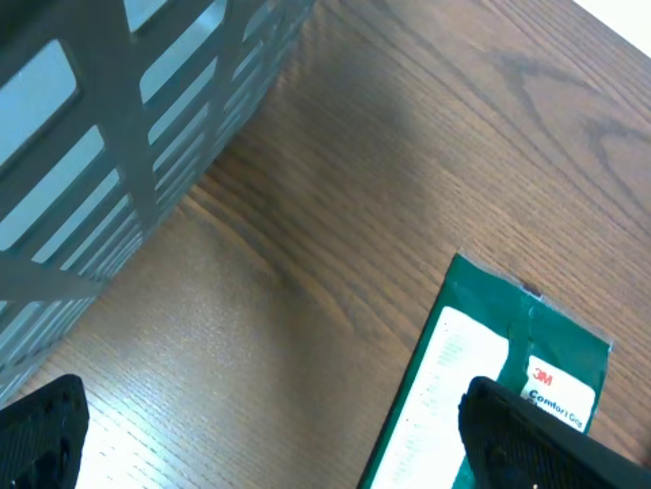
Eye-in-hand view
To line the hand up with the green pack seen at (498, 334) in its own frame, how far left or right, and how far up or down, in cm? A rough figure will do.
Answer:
Right 16 centimeters / down 12 centimeters.
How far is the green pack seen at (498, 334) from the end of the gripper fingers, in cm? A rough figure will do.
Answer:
26 centimeters.
